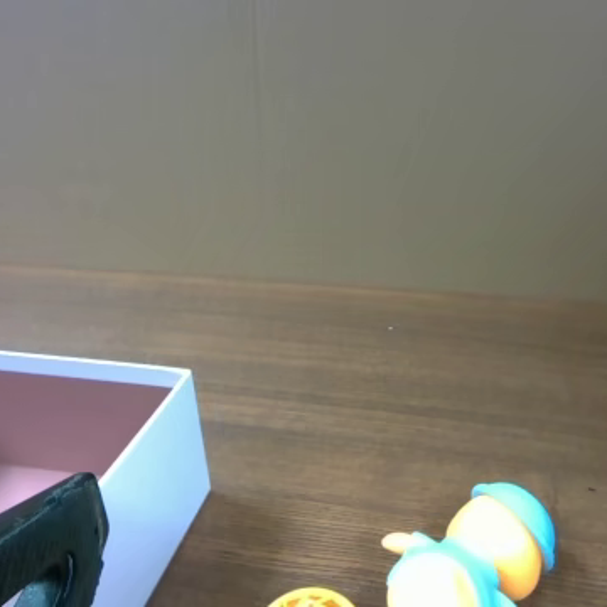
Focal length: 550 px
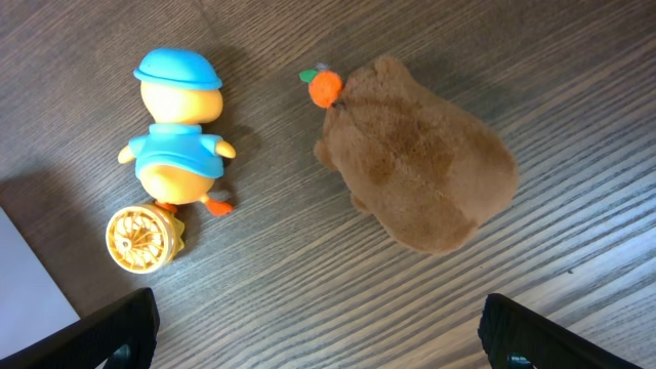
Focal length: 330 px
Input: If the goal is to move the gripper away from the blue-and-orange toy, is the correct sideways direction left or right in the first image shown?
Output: Left.
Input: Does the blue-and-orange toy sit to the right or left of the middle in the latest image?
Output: Left.
